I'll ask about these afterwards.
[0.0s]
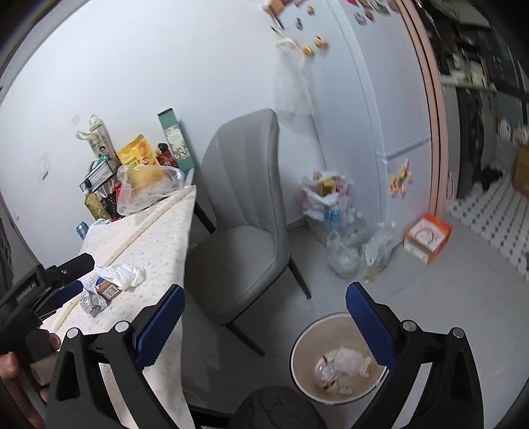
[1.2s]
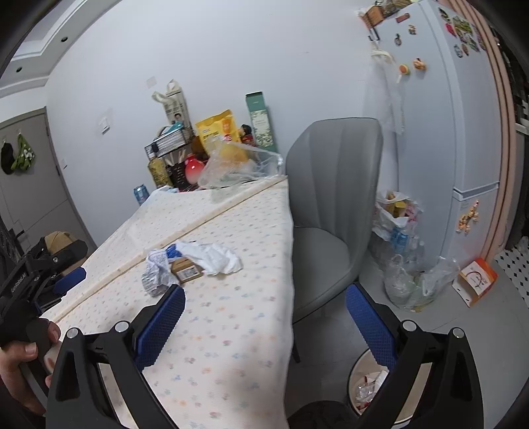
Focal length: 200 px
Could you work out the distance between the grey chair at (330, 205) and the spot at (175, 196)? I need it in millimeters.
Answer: 584
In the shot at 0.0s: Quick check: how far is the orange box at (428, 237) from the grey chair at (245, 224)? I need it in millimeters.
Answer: 971
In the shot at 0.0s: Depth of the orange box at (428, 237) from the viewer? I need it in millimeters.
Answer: 822
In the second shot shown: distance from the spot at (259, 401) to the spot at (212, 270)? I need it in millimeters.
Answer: 186
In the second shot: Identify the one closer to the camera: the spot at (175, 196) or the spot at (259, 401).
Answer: spot at (259, 401)
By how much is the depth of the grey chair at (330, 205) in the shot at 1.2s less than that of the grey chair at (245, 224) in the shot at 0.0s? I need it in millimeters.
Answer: 146
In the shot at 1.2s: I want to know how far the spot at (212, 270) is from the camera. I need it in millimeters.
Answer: 277
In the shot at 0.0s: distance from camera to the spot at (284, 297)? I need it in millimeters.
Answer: 1043
